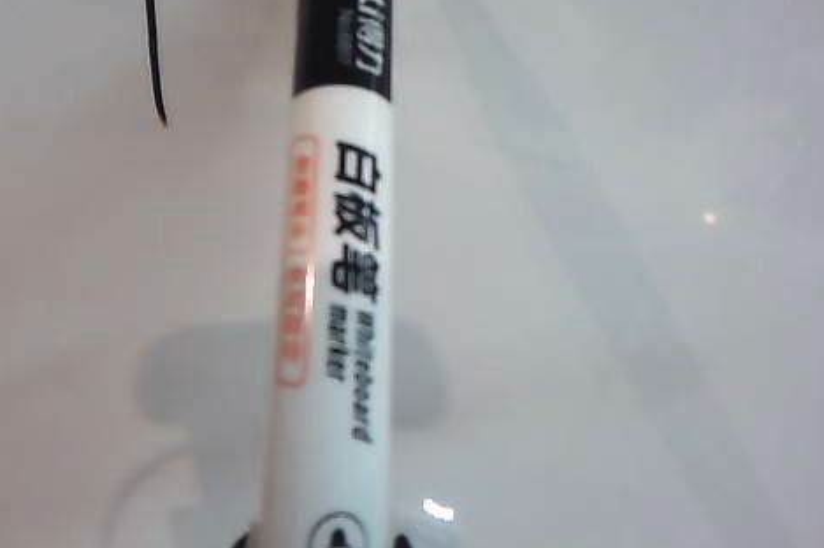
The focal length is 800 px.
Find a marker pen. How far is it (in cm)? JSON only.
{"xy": [325, 524], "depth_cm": 9.2}
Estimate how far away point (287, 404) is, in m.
0.099
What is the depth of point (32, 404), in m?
0.271
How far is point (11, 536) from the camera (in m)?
0.326
